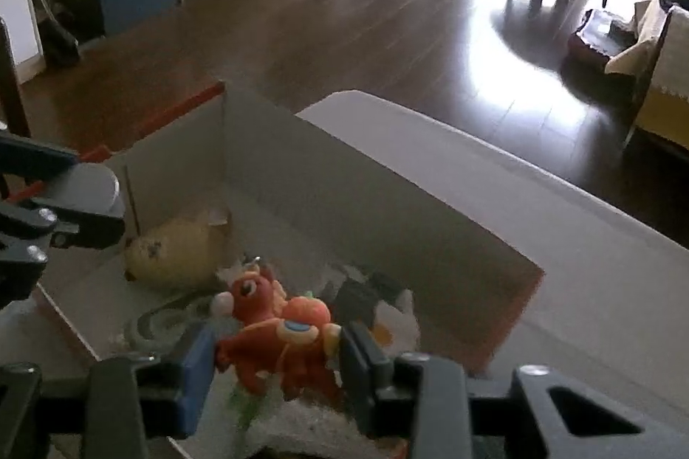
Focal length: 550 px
Would a student be correct in claiming the camera is closer to the orange toy keychain located at (275, 329) than to the yellow plush located at (173, 255)?
yes

Were the two exactly the same model, which would appear tinier in this gripper's view, the orange toy keychain located at (275, 329) or the yellow plush located at (173, 255)?
the yellow plush

The yellow plush located at (173, 255) lands on which side, left or right, if the image is flipped side-to-side?
right

